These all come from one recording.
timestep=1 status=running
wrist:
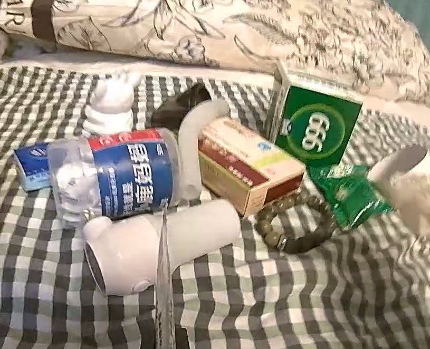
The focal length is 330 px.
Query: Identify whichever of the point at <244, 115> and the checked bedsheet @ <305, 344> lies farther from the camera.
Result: the point at <244, 115>
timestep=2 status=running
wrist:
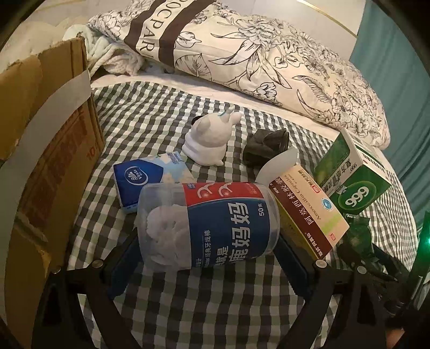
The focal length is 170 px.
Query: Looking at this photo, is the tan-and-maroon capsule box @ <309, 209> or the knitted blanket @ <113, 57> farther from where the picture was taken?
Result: the knitted blanket
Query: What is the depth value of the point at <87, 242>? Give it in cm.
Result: 11.2 cm
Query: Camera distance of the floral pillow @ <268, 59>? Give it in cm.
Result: 26.2 cm
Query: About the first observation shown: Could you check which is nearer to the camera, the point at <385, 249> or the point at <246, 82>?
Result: the point at <385, 249>
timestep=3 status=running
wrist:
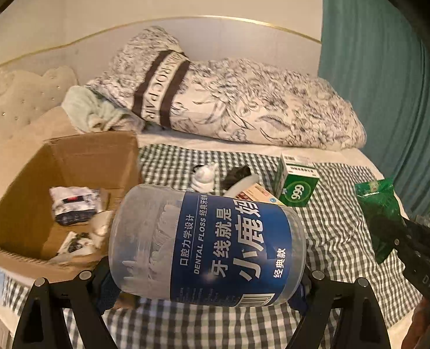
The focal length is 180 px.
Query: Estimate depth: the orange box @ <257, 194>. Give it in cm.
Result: 36.2 cm
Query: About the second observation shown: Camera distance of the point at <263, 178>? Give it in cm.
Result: 14.8 cm
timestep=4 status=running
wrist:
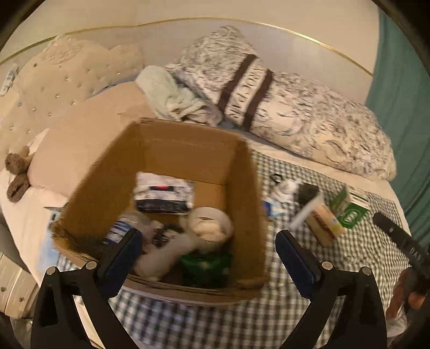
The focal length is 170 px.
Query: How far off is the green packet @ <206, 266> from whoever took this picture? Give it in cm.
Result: 20.7 cm
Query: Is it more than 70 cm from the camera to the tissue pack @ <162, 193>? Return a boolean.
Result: false
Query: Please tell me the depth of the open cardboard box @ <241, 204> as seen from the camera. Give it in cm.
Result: 24.5 cm
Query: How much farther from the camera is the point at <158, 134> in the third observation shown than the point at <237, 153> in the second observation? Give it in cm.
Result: 40.7 cm
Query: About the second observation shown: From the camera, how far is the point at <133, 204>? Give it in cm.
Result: 12.6 cm
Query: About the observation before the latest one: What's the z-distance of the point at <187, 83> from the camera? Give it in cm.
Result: 50.8 cm
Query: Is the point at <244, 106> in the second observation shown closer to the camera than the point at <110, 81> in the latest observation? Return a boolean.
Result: true
